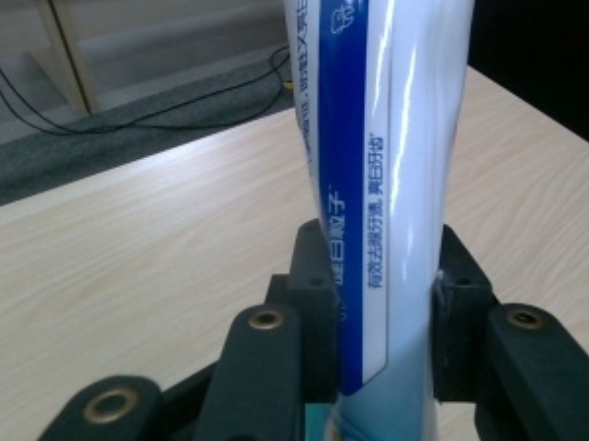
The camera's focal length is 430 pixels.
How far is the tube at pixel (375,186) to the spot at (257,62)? Around 179 cm, point to point.
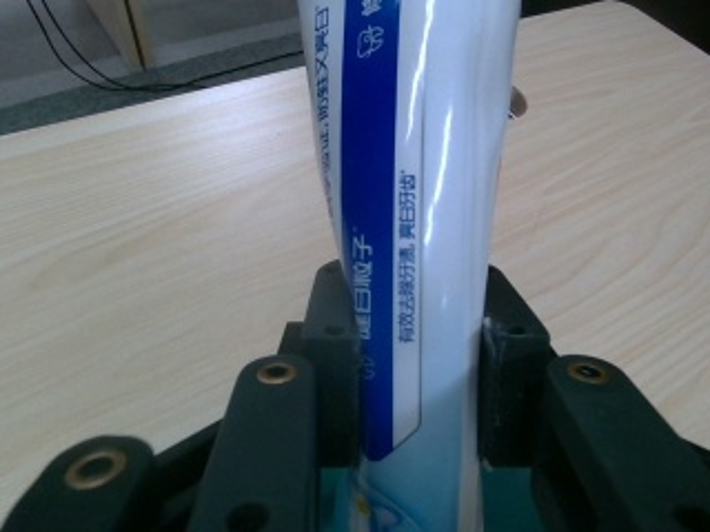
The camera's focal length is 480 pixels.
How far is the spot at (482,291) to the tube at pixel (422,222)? Around 2 cm, point to point.
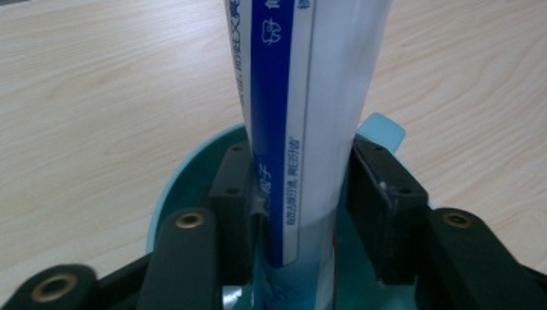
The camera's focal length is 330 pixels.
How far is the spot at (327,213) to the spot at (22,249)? Around 18 cm, point to point.
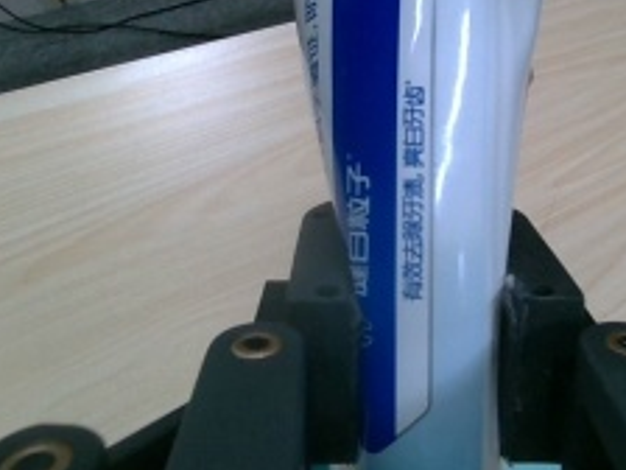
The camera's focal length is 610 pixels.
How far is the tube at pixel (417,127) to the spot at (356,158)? Around 1 cm, point to point.
